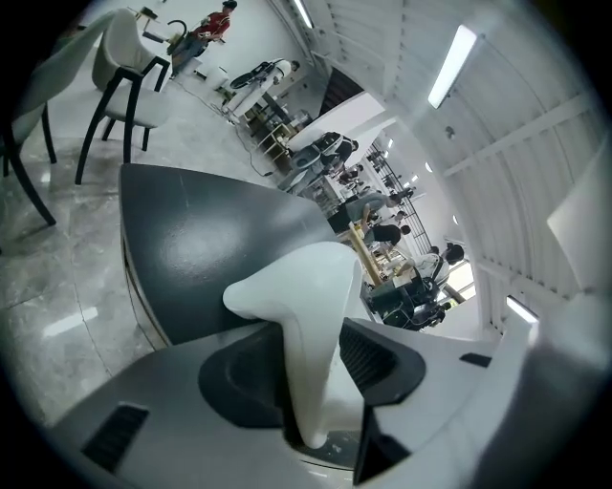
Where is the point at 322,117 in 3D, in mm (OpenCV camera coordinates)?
(302, -2815, 2496)

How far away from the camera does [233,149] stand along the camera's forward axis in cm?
171.2

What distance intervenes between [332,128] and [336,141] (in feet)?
5.099

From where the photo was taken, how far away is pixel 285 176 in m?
2.917

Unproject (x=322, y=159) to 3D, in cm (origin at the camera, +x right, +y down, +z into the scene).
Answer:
(21.6, -137.6, 202.2)

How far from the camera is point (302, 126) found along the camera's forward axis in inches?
129.83

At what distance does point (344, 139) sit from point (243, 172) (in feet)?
5.011

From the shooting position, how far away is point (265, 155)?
257.3 cm

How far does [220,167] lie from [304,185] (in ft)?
4.503

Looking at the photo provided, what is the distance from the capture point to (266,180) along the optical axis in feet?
6.925

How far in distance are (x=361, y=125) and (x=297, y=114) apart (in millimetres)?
2311

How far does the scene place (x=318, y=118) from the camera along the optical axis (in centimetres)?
252.2

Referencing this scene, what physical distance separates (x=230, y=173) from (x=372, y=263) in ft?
6.339

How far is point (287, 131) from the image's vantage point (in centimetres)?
252.9

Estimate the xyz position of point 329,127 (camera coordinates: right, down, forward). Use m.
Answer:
(0.471, -2.753, 2.722)

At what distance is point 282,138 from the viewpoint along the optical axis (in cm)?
261.4

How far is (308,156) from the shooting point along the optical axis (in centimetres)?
201.0
